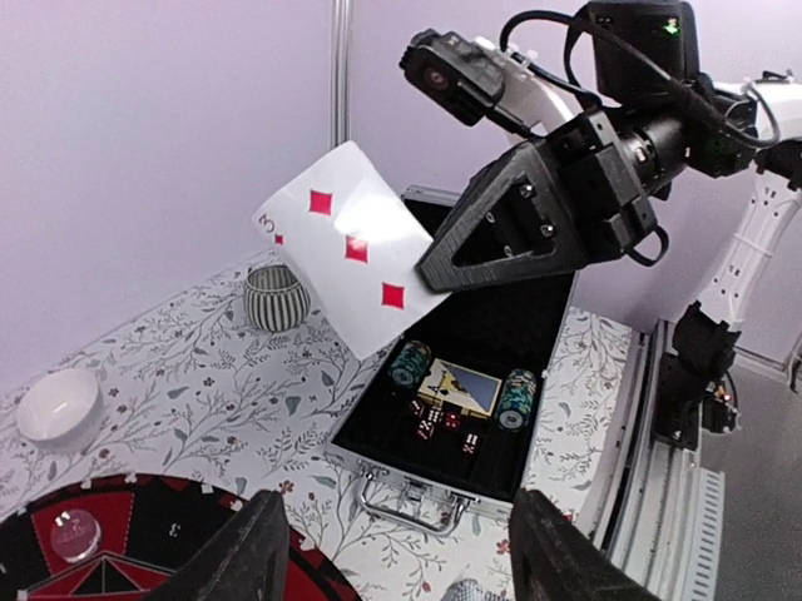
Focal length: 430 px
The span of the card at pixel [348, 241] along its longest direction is 8.1 cm.
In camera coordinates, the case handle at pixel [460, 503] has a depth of 38.3 cm.
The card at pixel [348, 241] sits 18.1 cm from the camera.
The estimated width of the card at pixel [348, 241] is 5.5 cm.
